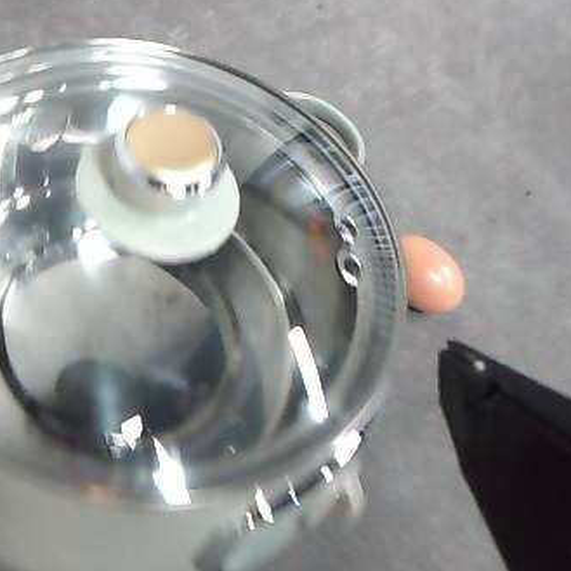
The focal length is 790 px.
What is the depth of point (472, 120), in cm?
66.4
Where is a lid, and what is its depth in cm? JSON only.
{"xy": [169, 334], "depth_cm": 44.1}
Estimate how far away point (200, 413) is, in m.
0.415
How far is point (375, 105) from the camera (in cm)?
65.2
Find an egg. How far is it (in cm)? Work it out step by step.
Pixel: (434, 280)
Edge pixels: (429, 240), (438, 311)
Apparent span = sqrt((438 - 429)**2 + (311 - 240)**2) = 72 px
Real span ~ 4.6 cm
Depth = focal length * real span / apparent span = 790 * 4.6 / 72 = 50.5 cm
